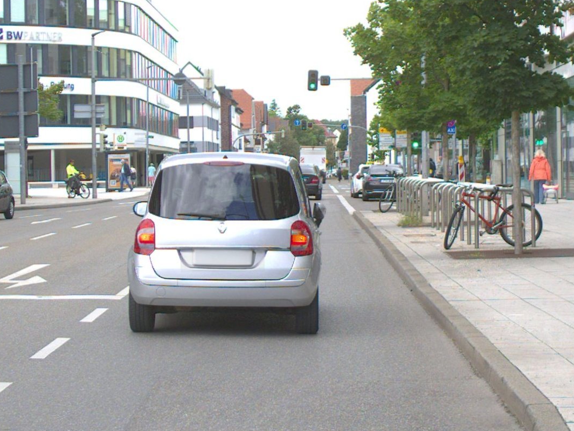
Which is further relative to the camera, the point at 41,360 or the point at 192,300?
the point at 192,300

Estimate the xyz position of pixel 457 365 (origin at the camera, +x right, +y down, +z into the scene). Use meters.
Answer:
(1.23, 1.08, 13.46)

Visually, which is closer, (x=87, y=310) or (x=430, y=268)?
(x=87, y=310)

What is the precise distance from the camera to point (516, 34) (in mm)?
25528

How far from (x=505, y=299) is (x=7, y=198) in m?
33.4

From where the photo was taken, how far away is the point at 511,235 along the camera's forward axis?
30.2 m

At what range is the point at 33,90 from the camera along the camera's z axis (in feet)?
230

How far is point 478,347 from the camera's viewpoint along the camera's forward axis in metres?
14.6

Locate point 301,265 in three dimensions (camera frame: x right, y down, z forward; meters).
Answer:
(0.12, 0.41, 15.13)

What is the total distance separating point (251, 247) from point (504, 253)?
36.7 feet

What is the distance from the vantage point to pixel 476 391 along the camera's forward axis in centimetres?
1200

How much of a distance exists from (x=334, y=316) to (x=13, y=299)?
3.50 meters

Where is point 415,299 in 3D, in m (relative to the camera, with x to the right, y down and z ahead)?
(1.36, 0.88, 19.60)

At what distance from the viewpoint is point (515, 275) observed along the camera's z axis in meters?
21.3

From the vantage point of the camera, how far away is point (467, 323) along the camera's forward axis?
616 inches

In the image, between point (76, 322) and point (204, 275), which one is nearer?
point (204, 275)

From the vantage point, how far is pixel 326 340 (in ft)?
49.8

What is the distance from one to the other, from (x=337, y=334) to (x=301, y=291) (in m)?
0.76

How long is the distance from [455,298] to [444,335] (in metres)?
2.42

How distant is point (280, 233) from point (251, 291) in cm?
53

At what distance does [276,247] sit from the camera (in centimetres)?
1509

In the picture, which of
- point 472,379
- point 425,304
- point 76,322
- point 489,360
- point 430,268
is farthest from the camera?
point 430,268

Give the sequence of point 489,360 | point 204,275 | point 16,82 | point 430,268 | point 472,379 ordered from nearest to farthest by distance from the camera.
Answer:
point 472,379 < point 489,360 < point 204,275 < point 430,268 < point 16,82
